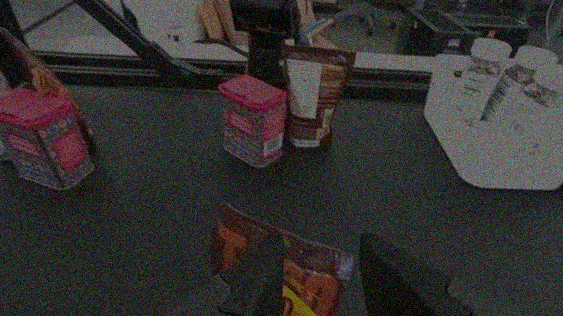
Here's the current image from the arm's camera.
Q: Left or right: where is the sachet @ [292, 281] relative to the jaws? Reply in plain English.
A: left
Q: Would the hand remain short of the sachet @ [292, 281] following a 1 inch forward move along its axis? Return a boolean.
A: True
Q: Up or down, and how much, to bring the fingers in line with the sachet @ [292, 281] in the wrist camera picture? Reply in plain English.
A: 2.2 inches down relative to the gripper axis.
